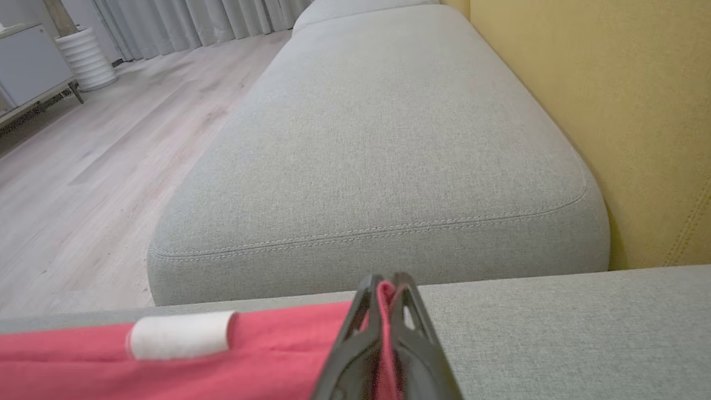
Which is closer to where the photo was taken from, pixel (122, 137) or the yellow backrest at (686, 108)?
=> The yellow backrest at (686, 108).
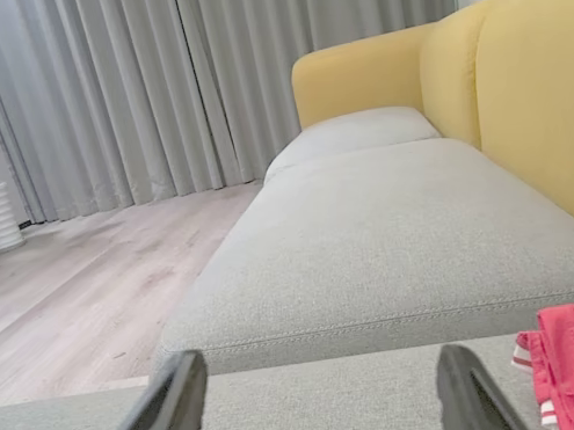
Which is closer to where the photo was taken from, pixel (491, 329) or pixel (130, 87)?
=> Pixel (491, 329).
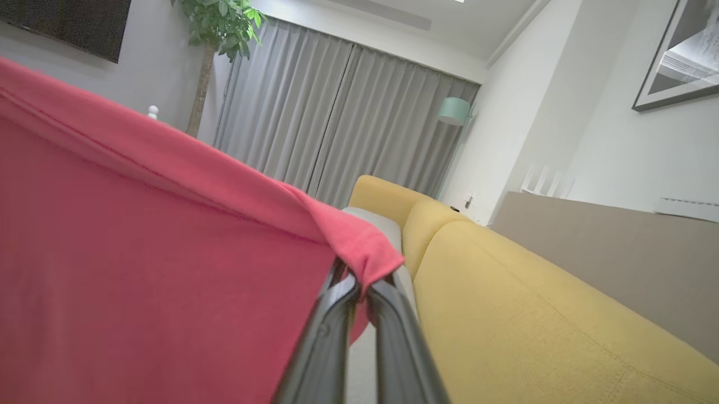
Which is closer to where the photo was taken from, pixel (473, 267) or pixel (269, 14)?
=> Pixel (473, 267).
